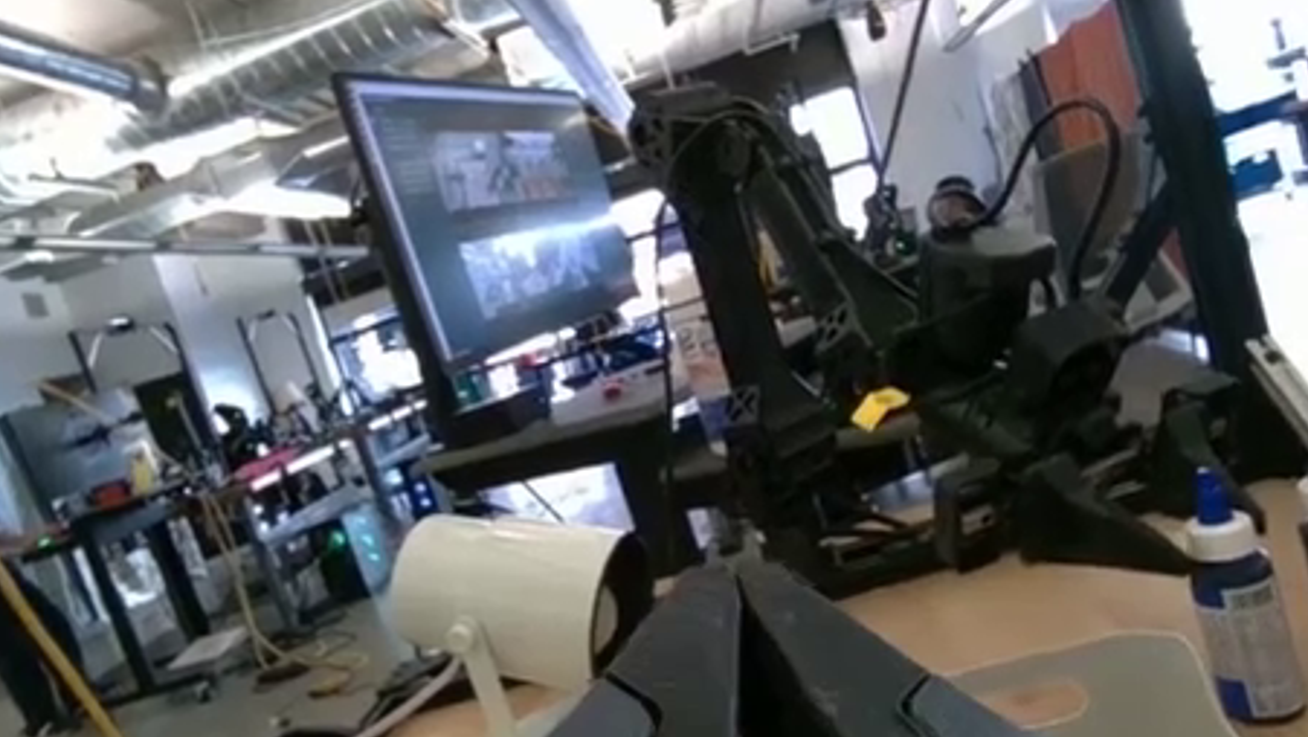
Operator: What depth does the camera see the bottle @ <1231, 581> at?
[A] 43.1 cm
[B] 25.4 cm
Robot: A
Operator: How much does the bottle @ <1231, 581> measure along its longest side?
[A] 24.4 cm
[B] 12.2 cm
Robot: B
